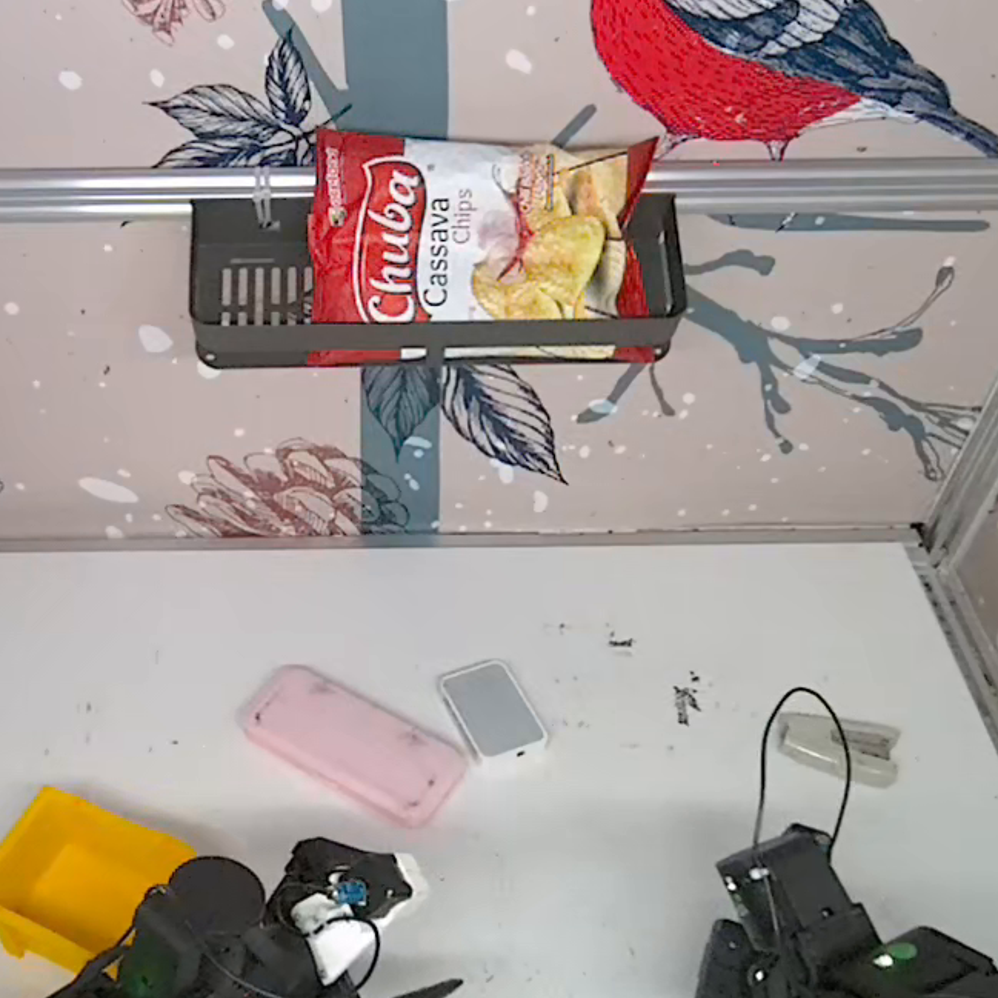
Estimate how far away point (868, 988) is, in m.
0.62
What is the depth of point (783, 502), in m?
1.25
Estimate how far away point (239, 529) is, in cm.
126.7
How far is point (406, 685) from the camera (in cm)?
109.1
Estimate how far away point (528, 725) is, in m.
1.06
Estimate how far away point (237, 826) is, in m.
1.05
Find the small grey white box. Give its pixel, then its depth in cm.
(494, 717), 106.2 cm
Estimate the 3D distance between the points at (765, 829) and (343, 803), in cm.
41.8
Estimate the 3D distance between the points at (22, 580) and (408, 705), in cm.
45.6
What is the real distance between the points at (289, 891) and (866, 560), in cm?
81.2
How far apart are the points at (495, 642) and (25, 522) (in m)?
0.54
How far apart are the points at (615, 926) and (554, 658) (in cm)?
29.0
